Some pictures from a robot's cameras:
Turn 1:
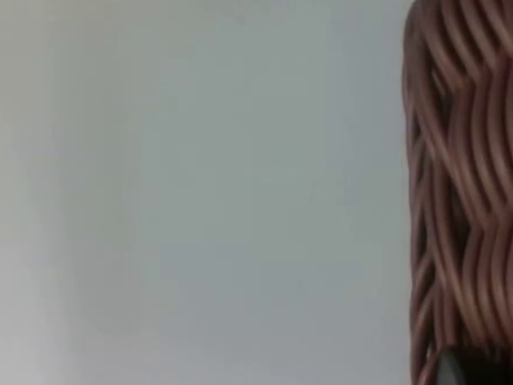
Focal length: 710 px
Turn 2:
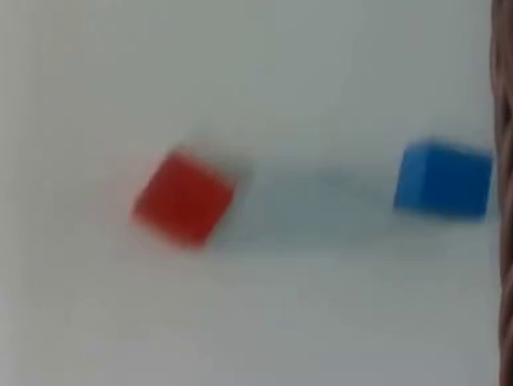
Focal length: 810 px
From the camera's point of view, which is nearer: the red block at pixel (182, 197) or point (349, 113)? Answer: red block at pixel (182, 197)
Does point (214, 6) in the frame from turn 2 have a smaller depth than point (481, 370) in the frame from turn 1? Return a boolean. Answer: False
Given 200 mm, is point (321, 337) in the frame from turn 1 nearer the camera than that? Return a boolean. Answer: False
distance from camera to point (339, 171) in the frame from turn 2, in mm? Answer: 342
